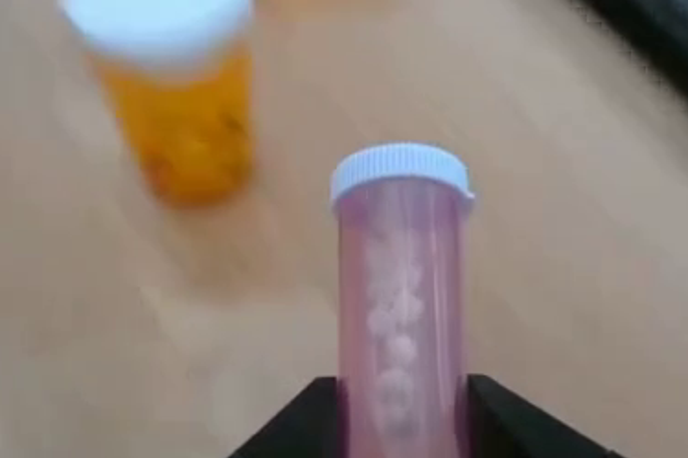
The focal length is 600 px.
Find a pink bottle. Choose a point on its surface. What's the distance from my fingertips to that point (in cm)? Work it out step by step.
Where the fingertips would meet: at (397, 398), depth ≈ 10.9 cm
Pink bottle: at (400, 183), depth ≈ 10.1 cm
Ahead = object depth - fingertip depth = 10.1 - 10.9 = -0.8 cm
Right of the fingertips ≈ 0.0 cm
Down from the fingertips ≈ -3.8 cm
Straight-line distance = √(ahead² + right² + down²) = √((-0.8)² + 0.0² + (-3.8)²) = 3.9 cm
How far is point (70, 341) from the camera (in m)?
0.17
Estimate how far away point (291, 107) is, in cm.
21.3
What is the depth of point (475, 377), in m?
0.10
